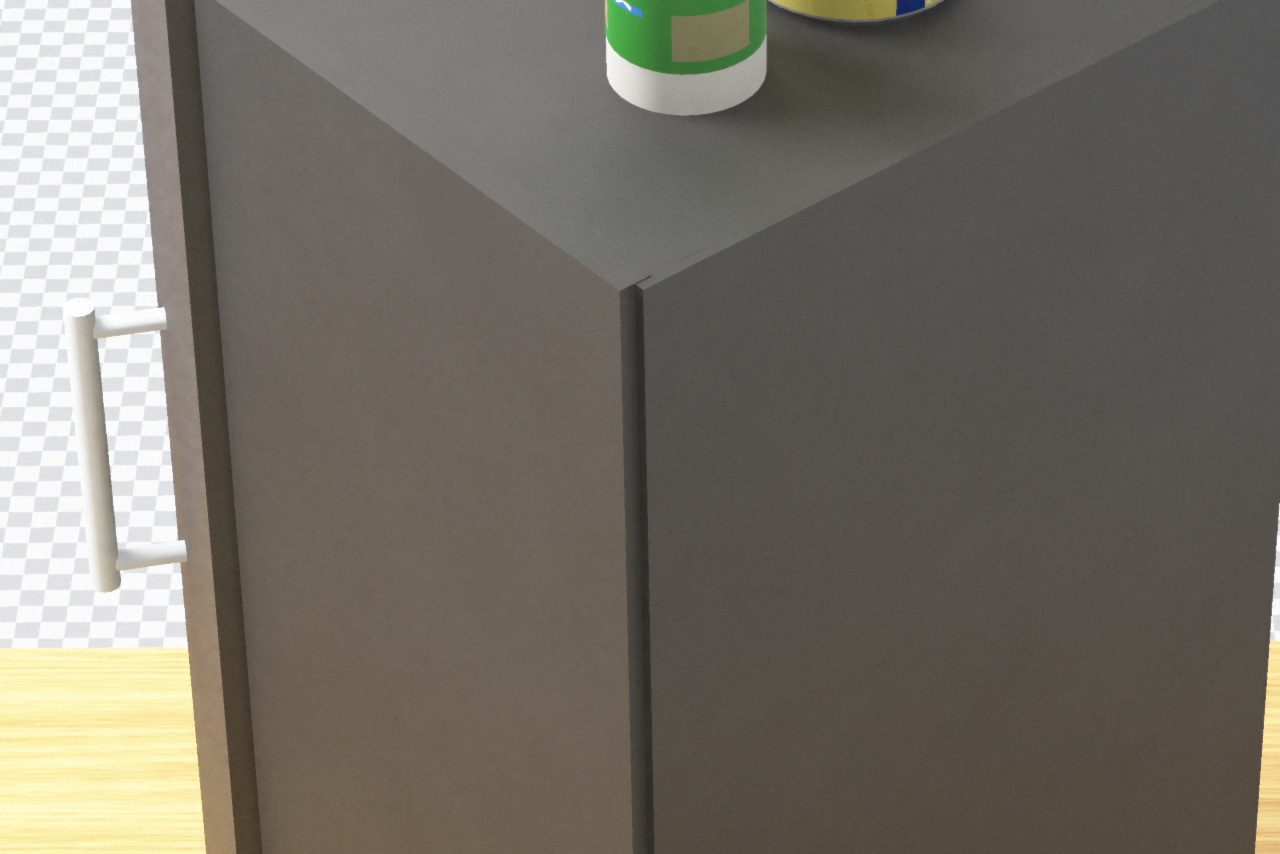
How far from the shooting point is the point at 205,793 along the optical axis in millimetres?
2091

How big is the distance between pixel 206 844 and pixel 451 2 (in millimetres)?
516

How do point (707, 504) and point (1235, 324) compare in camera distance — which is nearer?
point (707, 504)

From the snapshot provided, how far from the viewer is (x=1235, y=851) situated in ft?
6.445

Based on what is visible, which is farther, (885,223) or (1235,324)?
(1235,324)

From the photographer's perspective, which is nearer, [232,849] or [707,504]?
[707,504]

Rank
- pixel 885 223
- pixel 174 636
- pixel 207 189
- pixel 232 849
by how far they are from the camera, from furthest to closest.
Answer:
pixel 174 636
pixel 232 849
pixel 207 189
pixel 885 223

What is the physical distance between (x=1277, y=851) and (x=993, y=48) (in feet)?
1.913

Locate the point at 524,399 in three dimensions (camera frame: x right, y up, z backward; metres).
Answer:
(-0.035, 0.008, -1.671)

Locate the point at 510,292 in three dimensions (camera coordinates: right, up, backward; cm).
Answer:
(-3.9, 4.0, -165.0)

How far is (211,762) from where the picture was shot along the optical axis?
79.92 inches

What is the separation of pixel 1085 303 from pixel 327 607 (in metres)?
0.281

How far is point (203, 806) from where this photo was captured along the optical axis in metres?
2.115

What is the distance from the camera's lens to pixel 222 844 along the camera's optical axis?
2.032 meters

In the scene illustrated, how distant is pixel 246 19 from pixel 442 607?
0.203 meters

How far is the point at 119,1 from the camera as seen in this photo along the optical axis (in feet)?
13.087

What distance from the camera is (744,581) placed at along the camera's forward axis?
5.575 ft

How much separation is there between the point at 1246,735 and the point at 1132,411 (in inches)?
7.42

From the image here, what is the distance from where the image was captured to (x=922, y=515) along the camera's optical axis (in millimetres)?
1743

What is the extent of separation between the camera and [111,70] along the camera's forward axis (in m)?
3.919

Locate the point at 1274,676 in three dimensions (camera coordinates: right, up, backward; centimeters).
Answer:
(26.2, -10.3, -226.7)

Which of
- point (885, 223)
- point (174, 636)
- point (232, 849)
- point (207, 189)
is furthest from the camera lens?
point (174, 636)

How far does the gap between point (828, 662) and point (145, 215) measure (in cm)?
208.1
